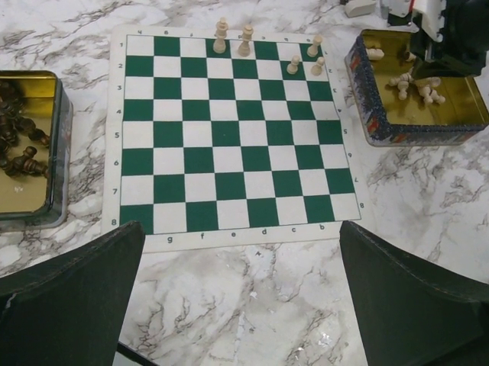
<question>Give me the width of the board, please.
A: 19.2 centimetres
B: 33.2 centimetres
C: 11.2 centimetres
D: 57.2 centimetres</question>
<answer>B</answer>
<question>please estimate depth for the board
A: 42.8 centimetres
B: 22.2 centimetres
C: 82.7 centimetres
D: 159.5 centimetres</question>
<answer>A</answer>
